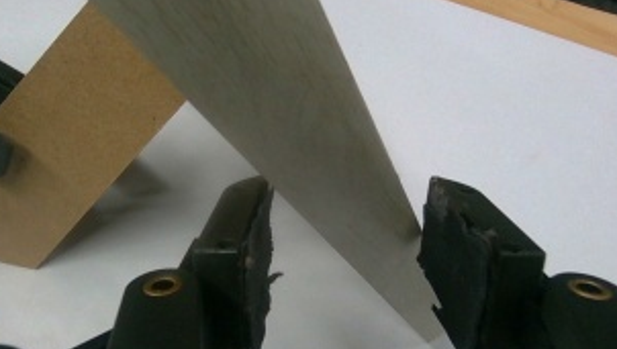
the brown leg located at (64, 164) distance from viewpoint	7 inches
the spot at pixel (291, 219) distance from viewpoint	9 inches
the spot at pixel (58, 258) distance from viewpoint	9 inches
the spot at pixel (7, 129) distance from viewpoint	7 inches
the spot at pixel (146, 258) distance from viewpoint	9 inches
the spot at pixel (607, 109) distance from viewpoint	11 inches
